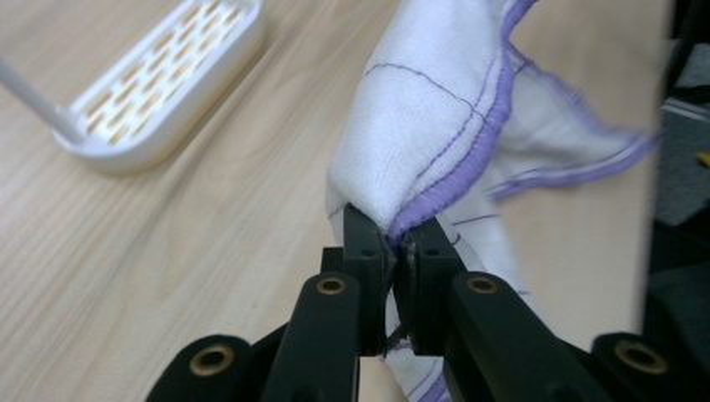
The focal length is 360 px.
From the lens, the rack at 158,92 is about 238 mm away.
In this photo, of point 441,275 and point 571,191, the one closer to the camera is point 441,275.
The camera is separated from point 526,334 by 57 mm.
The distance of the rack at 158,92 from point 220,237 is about 109 mm.
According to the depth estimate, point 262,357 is 61 mm from the camera.
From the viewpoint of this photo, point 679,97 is 1095 mm away.
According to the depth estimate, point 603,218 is 227 mm from the camera.
